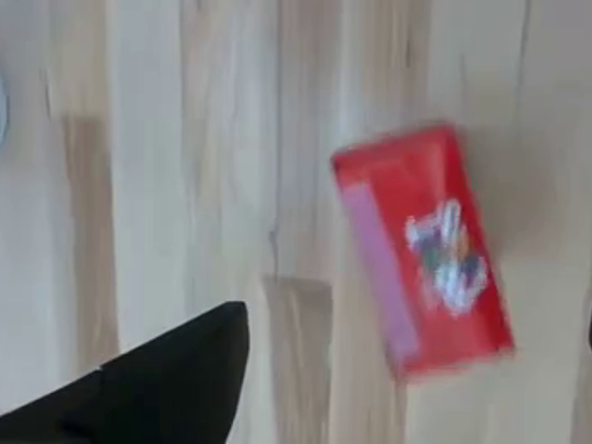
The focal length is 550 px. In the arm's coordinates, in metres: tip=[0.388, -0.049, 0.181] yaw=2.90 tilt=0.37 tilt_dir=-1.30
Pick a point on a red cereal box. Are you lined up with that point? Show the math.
Red cereal box: pixel (424, 250)
Going straight down, the gripper lands at: (440, 280)
Offset right in the picture ≈ -0.005 m
Offset up in the picture ≈ 0.009 m
Picture right, in the arm's axes = (cos(yaw), sin(yaw)) = (cos(2.90), sin(2.90)) = (-0.971, 0.239)
Picture up, in the arm's axes = (-sin(yaw), cos(yaw)) = (-0.239, -0.971)
Move = offset right · picture right + offset up · picture up = -0.005 · (-0.971, 0.239) + 0.009 · (-0.239, -0.971) = (0.003, -0.010) m
Goal = tip + move = (0.388, -0.049) + (0.003, -0.010) = (0.391, -0.059) m
Length of the move = √(0.003² + (-0.010)²) = 0.010 m
Lined up (within 0.02 m)? 0.010 < 0.02, so yes
